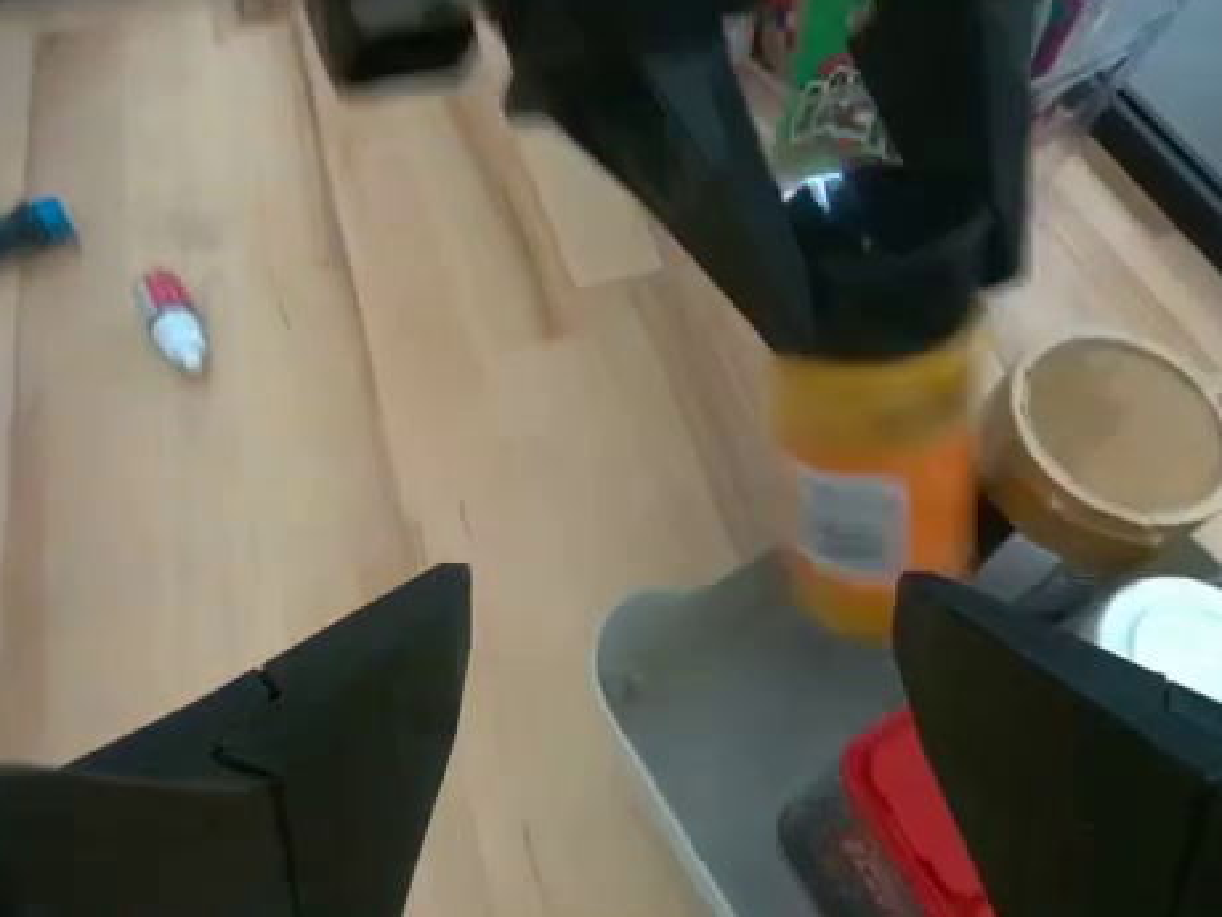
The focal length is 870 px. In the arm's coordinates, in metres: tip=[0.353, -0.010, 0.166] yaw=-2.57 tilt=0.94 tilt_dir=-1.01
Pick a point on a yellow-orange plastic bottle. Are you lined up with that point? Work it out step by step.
Yellow-orange plastic bottle: at (872, 511)
Spot straight below the gripper: (644, 845)
Error right in the picture ≈ 0.044 m
Error up in the picture ≈ 0.044 m
Picture right, in the arm's axes = (cos(yaw), sin(yaw)) = (cos(-2.57), sin(-2.57)) = (-0.841, -0.541)
Picture up, in the arm's axes = (-sin(yaw), cos(yaw)) = (0.541, -0.841)
Move = error right × picture right + error up × picture up = 0.044 × (-0.841, -0.541) + 0.044 × (0.541, -0.841) = (-0.013, -0.061) m
Target = tip + move = (0.353, -0.010) + (-0.013, -0.061) = (0.340, -0.071) m
Distance to move = √((-0.013)² + (-0.061)²) = 0.062 m
Lined up (within 0.02 m)? 0.062 ≥ 0.02, so no
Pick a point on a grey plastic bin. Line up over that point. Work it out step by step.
Grey plastic bin: at (681, 700)
Spot straight below the gripper: (644, 845)
Error right in the picture ≈ 0.013 m
Error up in the picture ≈ 0.044 m
Picture right, in the arm's axes = (cos(yaw), sin(yaw)) = (cos(-2.57), sin(-2.57)) = (-0.841, -0.541)
Picture up, in the arm's axes = (-sin(yaw), cos(yaw)) = (0.541, -0.841)
Move = error right × picture right + error up × picture up = 0.013 × (-0.841, -0.541) + 0.044 × (0.541, -0.841) = (0.013, -0.044) m
Target = tip + move = (0.353, -0.010) + (0.013, -0.044) = (0.366, -0.054) m
Distance to move = √(0.013² + (-0.044)²) = 0.046 m
Lined up to begin with (within 0.02 m)? 0.046 ≥ 0.02, so no
